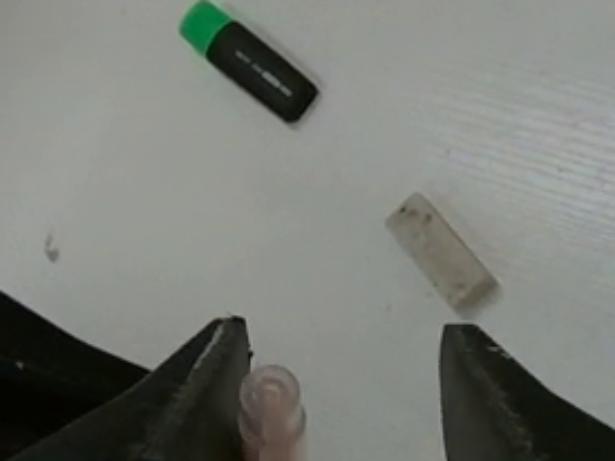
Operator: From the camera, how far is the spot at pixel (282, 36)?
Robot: 47.3 centimeters
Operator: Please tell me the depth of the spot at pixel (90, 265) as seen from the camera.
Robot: 50.1 centimeters
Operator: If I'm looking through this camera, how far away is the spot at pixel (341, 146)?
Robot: 42.7 centimeters
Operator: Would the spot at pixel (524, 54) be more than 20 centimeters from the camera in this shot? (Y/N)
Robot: Y
